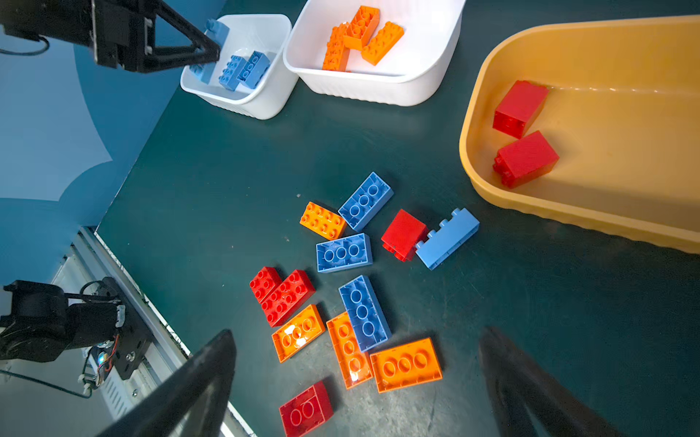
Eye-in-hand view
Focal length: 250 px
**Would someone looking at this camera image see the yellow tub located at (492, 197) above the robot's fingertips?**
yep

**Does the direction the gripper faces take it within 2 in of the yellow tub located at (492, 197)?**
nope

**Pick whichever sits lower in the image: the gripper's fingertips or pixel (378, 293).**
the gripper's fingertips

